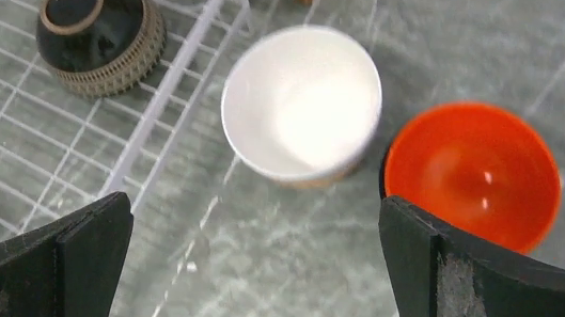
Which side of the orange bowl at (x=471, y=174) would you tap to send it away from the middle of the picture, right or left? left
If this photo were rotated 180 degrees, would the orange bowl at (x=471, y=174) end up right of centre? no
